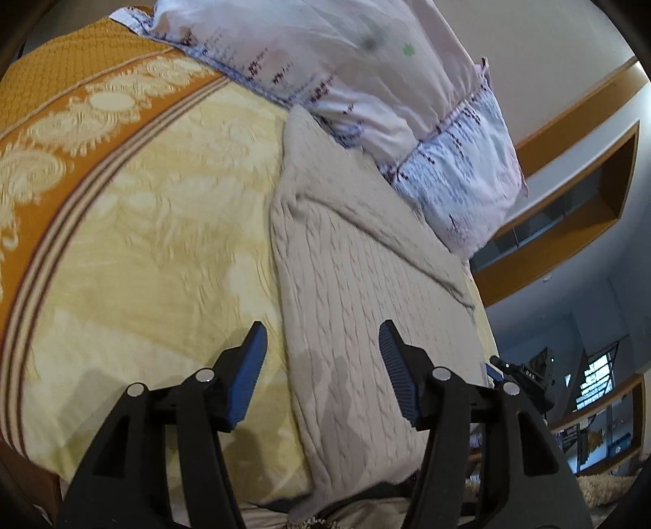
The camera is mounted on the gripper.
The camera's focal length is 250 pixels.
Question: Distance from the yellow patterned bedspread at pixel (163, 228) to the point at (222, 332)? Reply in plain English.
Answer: The actual distance between the point at (222, 332) and the yellow patterned bedspread at pixel (163, 228) is close to 6.1 cm.

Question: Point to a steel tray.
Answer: There isn't a steel tray in this view.

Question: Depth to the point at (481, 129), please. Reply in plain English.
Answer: In camera coordinates, the point at (481, 129) has a depth of 42.1 cm.

